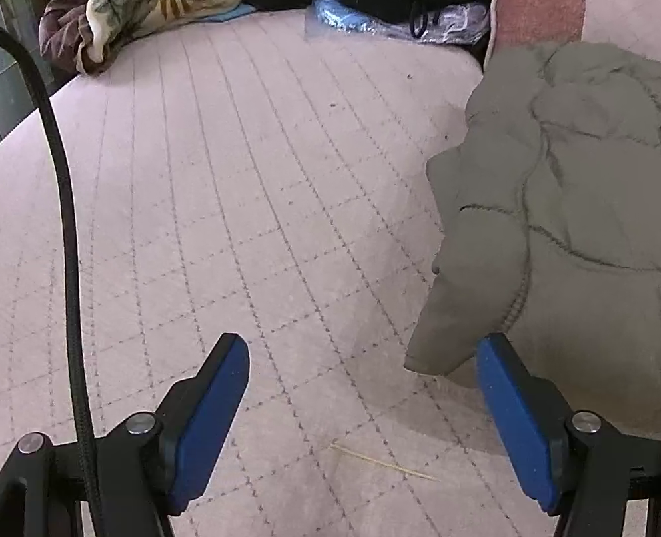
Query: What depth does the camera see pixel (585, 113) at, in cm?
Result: roughly 20.0 centimeters
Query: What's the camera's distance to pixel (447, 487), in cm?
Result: roughly 17.2 centimeters
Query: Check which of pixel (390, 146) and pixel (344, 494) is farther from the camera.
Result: pixel (390, 146)
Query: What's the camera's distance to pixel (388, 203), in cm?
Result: roughly 28.8 centimeters
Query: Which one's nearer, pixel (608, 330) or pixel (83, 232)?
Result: pixel (608, 330)
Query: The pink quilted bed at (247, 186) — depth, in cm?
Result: roughly 29.9 centimeters
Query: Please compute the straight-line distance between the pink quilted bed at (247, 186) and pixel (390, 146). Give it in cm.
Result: roughly 12.3 centimeters
